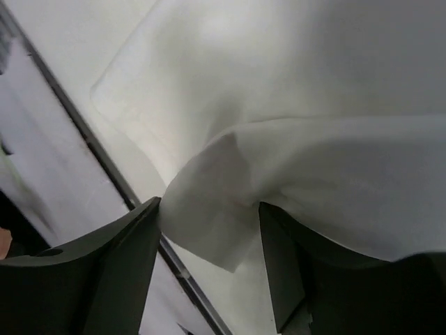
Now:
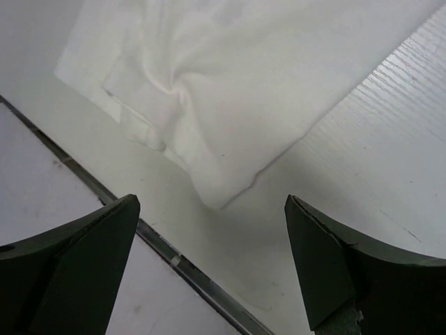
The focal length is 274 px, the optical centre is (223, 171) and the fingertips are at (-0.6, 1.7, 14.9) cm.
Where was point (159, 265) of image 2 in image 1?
[169, 276]
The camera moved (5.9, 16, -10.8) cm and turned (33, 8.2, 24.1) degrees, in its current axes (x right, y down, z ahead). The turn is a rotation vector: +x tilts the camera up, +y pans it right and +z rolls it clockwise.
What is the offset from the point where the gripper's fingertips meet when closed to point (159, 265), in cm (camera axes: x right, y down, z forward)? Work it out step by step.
In image 1: (169, 276)
Lens distortion: small
Without the rotation = (169, 276) rotated by (-33, -8.2, -24.1) degrees = (209, 594)
Parallax in y = 594 - 265 = 329 px
Pixels from centre = 594 - 171 = 423 px
Depth = (focal length · move down - pixels from centre · move ahead) / parallax = (274 · 16 - 423 · (-10.8)) / 329 = (4384 - (-4568.4)) / 329 = 8952.4 / 329 = 27.2 cm
Right of the camera = (x - centre x) · depth / focal length = (159 - 223) · 27.2 / 274 = -6.4 cm
Down from the camera = (y - centre y) · depth / focal length = (265 - 171) · 27.2 / 274 = 9.3 cm
Offset = (right, down, depth) - fingertips = (-6.4, 9.3, 27.2) - (-0.6, 1.7, 14.9) = (-5.8, 7.6, 12.3) cm
Would the fingertips close on that exact spot? no
